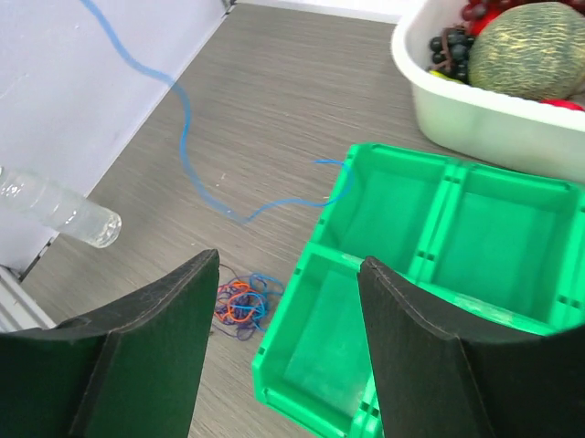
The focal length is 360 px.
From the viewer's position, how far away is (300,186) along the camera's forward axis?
524 mm

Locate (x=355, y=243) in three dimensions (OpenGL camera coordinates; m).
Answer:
(0.079, -0.031, -0.461)

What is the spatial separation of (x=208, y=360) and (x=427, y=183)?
36.2cm

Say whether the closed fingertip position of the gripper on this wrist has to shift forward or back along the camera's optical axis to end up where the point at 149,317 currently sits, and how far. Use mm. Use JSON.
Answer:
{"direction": "back", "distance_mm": 69}

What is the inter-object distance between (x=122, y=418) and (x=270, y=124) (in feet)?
1.817

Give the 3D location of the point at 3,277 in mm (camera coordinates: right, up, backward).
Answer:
(-521, -106, -635)

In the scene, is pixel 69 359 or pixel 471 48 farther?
pixel 471 48

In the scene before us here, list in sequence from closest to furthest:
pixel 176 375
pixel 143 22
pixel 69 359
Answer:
pixel 69 359 < pixel 176 375 < pixel 143 22

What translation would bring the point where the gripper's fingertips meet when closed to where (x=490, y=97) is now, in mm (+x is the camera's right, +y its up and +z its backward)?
(182, 129, -174)

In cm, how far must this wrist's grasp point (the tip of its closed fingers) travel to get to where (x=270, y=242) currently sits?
35.3

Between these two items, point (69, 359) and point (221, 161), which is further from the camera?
point (221, 161)

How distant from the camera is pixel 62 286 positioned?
1.924ft

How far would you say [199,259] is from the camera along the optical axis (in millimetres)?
133

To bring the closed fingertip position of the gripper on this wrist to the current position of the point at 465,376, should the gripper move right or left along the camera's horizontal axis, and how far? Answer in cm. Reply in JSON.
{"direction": "right", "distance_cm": 3.1}

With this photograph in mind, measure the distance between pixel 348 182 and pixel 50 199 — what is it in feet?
1.329

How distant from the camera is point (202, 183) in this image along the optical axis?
0.583m

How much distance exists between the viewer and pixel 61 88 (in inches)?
24.23

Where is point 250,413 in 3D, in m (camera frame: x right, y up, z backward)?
(-0.050, -0.229, -0.416)

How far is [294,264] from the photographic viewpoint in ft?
1.564

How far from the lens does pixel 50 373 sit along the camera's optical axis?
51 mm

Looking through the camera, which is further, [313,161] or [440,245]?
[313,161]

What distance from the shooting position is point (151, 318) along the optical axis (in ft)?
0.265

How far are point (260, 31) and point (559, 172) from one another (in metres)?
0.572

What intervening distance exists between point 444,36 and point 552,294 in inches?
13.03

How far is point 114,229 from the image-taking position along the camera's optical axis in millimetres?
587

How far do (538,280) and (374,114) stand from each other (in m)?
0.307

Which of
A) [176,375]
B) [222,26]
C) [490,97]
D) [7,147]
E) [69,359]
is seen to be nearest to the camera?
[69,359]
